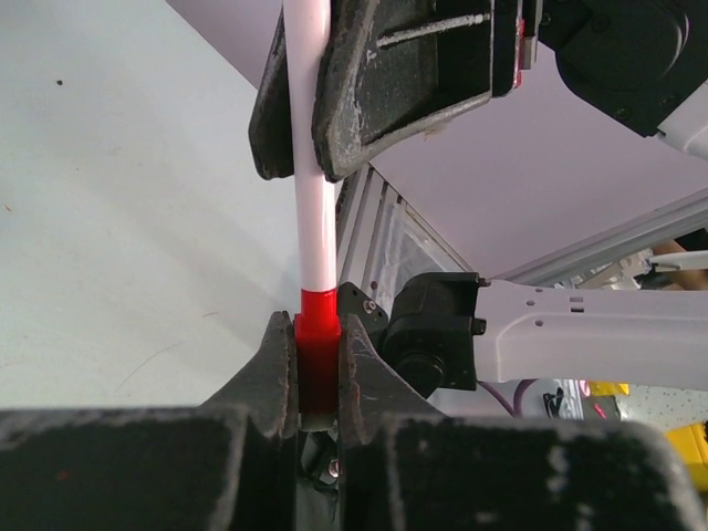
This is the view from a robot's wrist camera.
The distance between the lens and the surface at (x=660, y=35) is 18.6 centimeters.
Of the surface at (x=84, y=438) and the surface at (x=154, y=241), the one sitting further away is the surface at (x=154, y=241).
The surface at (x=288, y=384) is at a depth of 9.0 centimeters.
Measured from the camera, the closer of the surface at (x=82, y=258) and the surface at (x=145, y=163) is the surface at (x=82, y=258).
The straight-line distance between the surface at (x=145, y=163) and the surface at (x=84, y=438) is 39.0 centimeters.
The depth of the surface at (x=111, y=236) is 33.1 centimeters.
